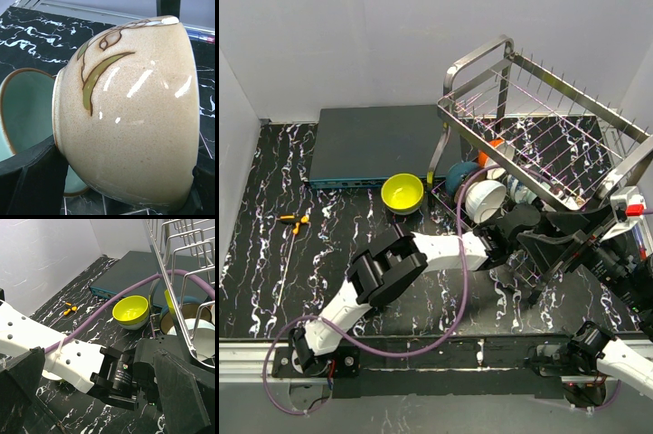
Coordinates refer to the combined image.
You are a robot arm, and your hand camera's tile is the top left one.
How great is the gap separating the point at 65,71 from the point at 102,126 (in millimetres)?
37

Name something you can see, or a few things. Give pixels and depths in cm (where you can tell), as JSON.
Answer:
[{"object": "pale green bowl", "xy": [20, 116]}, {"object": "tan-brown bowl", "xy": [132, 112], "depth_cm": 7.3}]

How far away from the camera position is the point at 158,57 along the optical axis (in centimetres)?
7.4

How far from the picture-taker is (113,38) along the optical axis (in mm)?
86

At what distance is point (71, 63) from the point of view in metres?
0.10

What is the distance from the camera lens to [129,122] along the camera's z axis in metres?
0.07

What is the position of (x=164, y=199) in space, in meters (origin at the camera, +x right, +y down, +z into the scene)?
(0.025, 0.040, 0.082)

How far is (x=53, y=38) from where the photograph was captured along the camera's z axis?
39.6 centimetres

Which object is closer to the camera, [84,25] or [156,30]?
[156,30]

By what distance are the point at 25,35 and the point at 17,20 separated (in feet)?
0.22

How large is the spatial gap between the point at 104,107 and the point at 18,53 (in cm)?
38.4

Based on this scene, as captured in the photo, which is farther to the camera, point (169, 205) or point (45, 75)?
point (45, 75)

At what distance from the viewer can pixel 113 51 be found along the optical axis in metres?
0.08

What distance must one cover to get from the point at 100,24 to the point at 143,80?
1.143 feet

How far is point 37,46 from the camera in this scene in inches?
15.54

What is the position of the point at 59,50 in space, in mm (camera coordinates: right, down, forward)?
(-92, -108, 373)

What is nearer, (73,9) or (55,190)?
(55,190)

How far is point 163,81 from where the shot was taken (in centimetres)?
7.1
